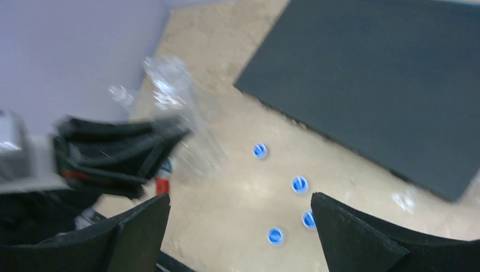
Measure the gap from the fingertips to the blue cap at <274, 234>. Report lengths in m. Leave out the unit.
0.336
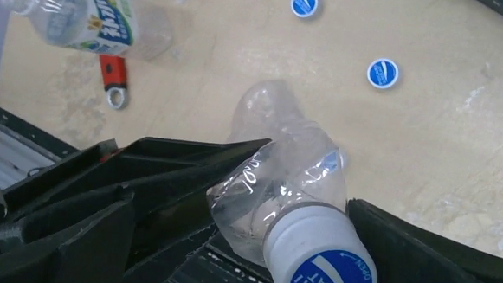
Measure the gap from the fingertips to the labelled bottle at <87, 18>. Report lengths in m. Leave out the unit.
0.290
